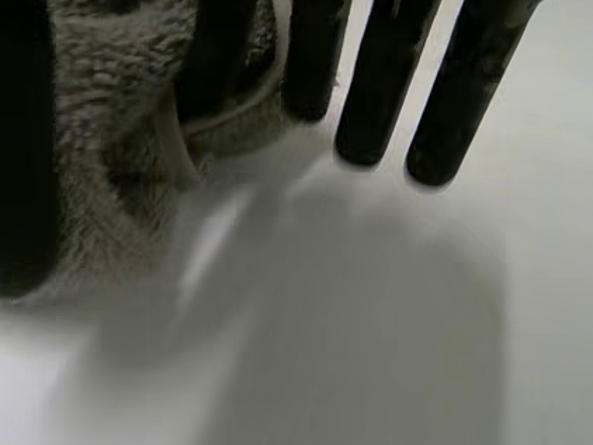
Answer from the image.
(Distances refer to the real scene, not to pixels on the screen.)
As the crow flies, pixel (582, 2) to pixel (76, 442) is 16.6 in.
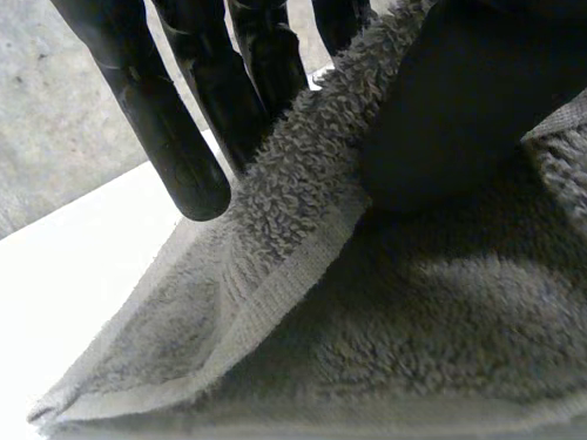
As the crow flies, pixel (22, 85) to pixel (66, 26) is 3.6 in.
